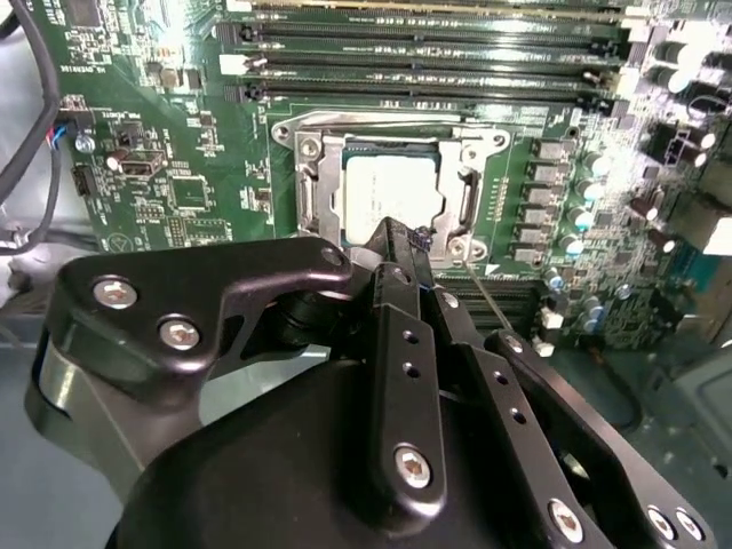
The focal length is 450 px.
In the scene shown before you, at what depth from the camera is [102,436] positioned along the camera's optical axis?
66 millimetres

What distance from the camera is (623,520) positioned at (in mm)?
78

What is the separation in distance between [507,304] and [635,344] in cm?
8.6

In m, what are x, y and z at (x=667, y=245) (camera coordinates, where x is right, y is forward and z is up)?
(0.143, 0.211, 0.013)

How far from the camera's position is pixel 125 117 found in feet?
0.631

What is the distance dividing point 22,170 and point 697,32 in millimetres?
262

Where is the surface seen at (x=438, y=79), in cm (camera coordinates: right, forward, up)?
(3.0, 18.3, 7.8)

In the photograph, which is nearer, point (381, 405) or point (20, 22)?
point (381, 405)

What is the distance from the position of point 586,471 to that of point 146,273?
9.4 cm

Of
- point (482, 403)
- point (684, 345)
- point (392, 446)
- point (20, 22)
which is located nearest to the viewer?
point (392, 446)

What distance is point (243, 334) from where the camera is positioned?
0.096 metres

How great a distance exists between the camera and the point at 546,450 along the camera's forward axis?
0.078 metres

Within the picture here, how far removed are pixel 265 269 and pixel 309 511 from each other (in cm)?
5.1

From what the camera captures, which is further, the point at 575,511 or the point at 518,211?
the point at 518,211

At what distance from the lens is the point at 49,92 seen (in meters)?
0.175

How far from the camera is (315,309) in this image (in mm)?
107

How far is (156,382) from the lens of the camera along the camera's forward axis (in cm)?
6.5

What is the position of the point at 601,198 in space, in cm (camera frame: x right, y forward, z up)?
(11.1, 21.2, 3.5)

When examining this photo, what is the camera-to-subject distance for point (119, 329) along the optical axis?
6.6cm

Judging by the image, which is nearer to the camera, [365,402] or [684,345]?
[365,402]

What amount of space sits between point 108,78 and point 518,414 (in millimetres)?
198

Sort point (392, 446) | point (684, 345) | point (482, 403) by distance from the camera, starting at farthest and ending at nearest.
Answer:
point (684, 345) > point (482, 403) > point (392, 446)

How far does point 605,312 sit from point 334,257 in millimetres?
195
